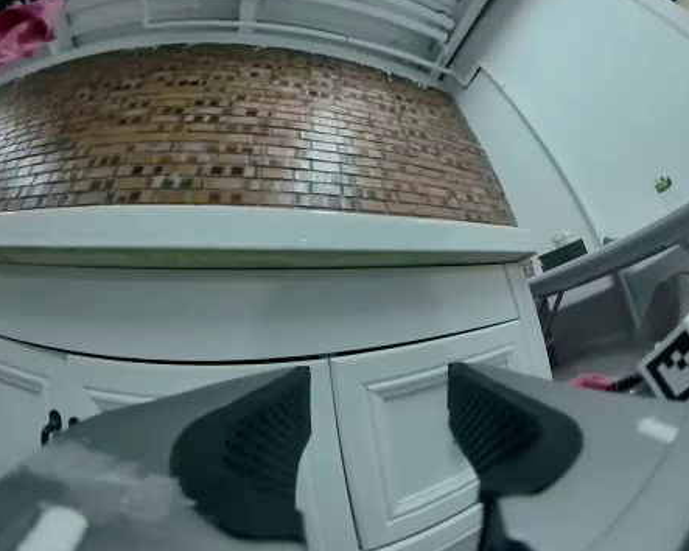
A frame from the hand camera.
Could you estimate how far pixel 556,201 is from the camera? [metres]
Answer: 0.950 metres.
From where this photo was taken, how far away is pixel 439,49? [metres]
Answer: 1.383 metres.
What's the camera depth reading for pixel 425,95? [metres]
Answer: 1.341 metres.
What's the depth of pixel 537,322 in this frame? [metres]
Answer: 0.315 metres.
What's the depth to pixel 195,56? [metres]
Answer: 0.943 metres.
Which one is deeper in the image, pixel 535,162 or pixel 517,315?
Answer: Pixel 535,162.
